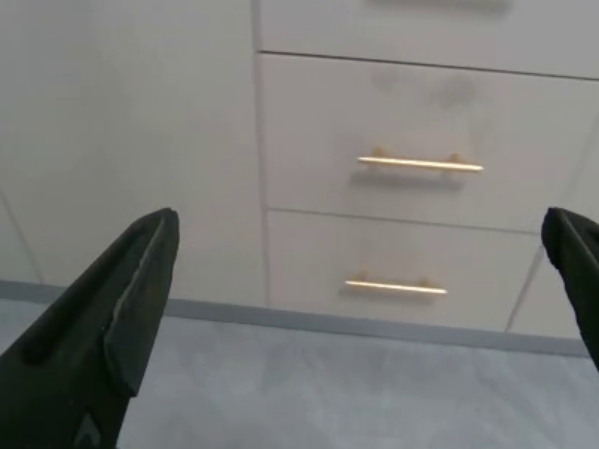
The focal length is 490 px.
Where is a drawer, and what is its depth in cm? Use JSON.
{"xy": [345, 106], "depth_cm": 57.9}
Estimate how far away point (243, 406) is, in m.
0.773
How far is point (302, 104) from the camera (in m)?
0.582
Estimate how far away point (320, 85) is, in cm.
56.5
